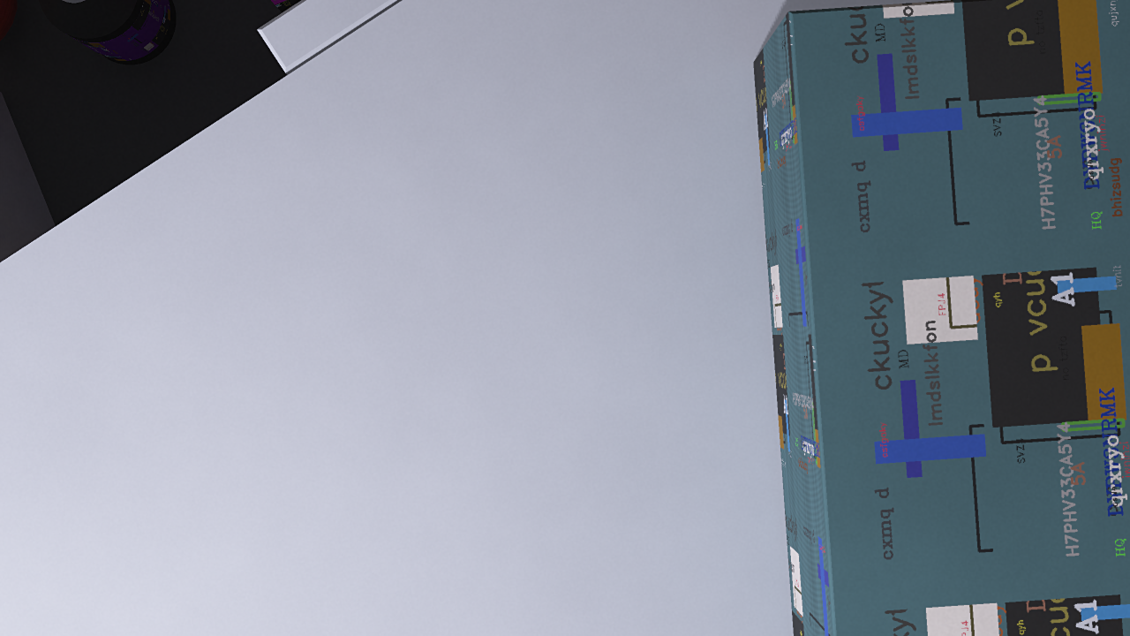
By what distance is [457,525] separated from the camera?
39.8 cm

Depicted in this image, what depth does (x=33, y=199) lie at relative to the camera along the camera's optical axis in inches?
38.61

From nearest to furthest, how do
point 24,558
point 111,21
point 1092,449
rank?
point 1092,449
point 24,558
point 111,21

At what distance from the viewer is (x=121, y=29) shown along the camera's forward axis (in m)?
0.92

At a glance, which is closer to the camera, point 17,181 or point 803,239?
point 803,239

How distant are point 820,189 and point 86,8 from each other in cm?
67.8

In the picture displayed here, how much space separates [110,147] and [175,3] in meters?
0.10

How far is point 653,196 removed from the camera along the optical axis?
39.9cm

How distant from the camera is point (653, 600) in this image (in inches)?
15.67

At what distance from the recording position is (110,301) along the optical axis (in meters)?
0.40

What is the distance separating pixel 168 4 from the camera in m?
0.99

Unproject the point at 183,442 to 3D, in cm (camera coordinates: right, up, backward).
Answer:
(-10.1, -3.3, -39.9)

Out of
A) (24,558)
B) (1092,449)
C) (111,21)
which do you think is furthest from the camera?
(111,21)

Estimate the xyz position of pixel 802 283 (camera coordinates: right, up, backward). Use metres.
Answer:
(0.054, 0.008, -0.342)

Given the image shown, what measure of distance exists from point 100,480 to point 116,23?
58.2 cm

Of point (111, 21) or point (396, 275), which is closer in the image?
point (396, 275)

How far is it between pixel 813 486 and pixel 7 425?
0.696 ft

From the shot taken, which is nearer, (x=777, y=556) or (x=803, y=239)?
(x=803, y=239)

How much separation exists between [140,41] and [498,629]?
0.67 m

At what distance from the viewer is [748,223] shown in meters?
0.40

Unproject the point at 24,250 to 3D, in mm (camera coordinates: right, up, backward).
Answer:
(-144, 18, -399)

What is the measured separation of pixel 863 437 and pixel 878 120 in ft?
0.23

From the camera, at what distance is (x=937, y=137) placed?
0.34 m
